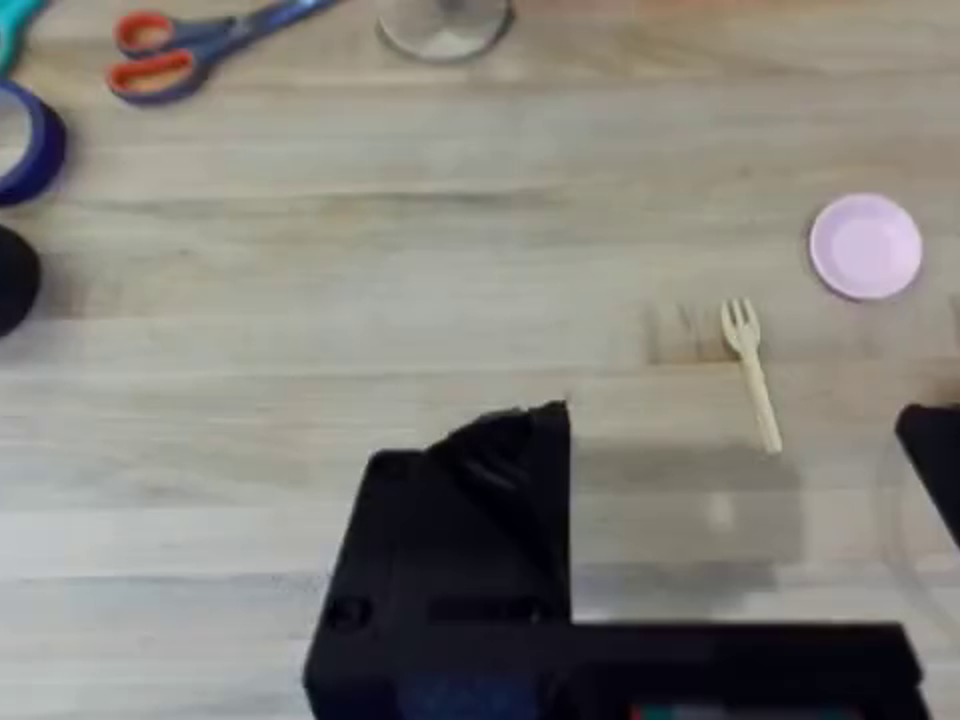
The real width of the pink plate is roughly 0.081 m.
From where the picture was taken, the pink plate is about 0.527 m away.
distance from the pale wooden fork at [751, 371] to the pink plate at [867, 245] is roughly 0.127 m
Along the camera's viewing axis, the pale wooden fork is 0.513 m out.
